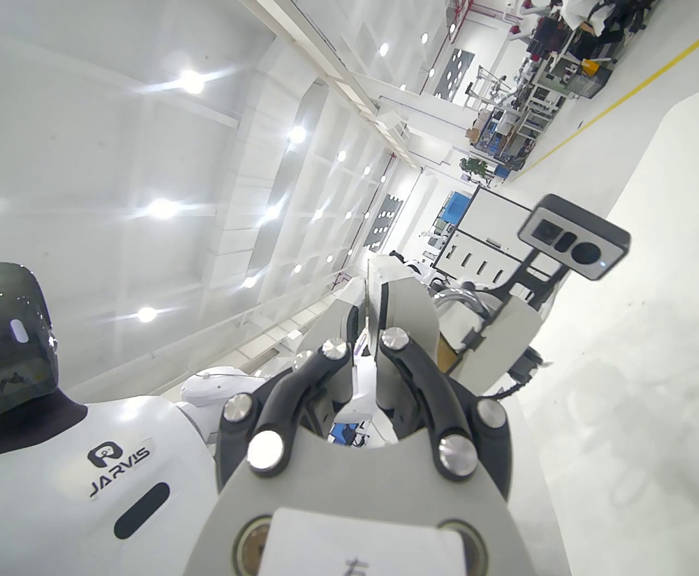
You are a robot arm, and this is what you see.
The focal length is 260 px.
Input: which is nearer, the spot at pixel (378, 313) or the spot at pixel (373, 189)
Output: spot at pixel (378, 313)
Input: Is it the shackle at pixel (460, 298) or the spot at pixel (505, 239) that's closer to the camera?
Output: shackle at pixel (460, 298)
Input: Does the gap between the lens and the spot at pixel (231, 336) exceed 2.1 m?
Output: Yes
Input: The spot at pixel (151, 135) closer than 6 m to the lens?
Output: Yes
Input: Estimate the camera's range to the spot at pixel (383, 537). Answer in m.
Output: 0.04
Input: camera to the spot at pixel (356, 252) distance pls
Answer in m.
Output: 6.79
